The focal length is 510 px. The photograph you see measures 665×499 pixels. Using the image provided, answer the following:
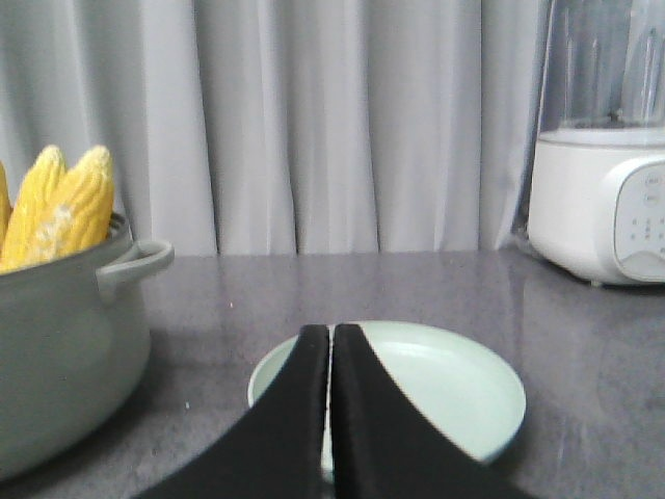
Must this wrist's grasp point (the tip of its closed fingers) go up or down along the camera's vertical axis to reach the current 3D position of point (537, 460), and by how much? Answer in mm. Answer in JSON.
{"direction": "down", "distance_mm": 117}

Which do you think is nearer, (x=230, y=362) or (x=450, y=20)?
(x=230, y=362)

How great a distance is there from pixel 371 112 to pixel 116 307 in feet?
1.64

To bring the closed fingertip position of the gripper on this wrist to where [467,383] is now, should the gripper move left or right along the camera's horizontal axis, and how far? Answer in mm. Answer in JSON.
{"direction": "right", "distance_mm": 101}

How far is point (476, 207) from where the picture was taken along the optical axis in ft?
2.58

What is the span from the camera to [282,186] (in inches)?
30.48

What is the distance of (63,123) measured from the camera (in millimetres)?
768

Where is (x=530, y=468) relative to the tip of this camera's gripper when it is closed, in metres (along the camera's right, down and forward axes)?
(0.123, 0.119, 0.209)

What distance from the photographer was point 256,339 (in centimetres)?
51.9

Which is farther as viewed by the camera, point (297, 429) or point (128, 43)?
point (128, 43)

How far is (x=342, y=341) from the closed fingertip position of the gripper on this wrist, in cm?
1.7

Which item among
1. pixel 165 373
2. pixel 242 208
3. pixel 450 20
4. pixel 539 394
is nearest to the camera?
pixel 539 394

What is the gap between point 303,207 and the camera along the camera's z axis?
2.629ft

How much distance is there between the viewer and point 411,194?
79.2 cm

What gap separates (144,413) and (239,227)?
1.421 ft

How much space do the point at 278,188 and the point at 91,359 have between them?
0.47m

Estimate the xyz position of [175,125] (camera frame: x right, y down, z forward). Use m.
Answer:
(-0.233, -0.158, 0.752)

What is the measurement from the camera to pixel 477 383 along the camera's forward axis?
15.41 inches

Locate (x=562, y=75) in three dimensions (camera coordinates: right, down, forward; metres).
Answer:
(0.305, -0.213, 0.699)

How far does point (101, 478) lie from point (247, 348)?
185mm

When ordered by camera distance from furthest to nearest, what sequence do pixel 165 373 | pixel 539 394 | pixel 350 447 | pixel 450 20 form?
pixel 450 20, pixel 165 373, pixel 539 394, pixel 350 447

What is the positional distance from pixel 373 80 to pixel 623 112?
1.069 feet

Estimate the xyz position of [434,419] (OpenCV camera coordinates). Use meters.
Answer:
(0.071, 0.132, 0.368)

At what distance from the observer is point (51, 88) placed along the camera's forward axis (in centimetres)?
75.9

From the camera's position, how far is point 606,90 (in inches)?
25.88

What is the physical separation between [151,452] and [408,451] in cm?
33.9

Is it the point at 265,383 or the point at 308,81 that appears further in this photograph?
the point at 308,81
